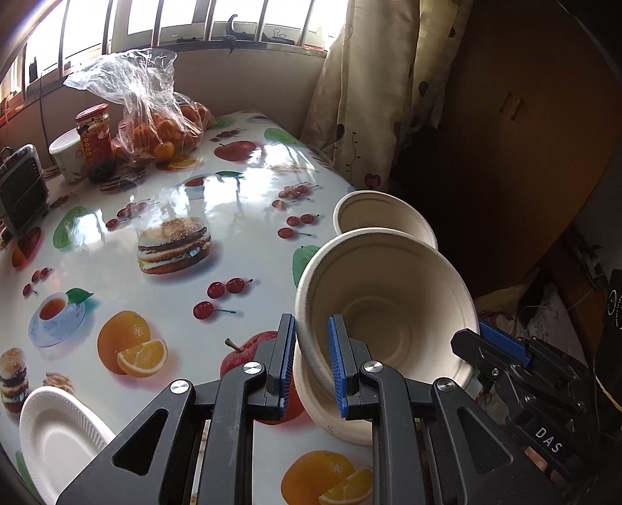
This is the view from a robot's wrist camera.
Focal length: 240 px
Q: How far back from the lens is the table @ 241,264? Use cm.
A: 25.3 centimetres or so.
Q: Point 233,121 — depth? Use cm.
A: Close to 48.8 centimetres.
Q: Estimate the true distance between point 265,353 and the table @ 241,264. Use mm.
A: Approximately 175 millimetres.
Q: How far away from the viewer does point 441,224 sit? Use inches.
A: Estimated at 34.2 inches.
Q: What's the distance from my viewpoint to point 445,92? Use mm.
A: Somewhere near 648 millimetres.
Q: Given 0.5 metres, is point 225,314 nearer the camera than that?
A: Yes.
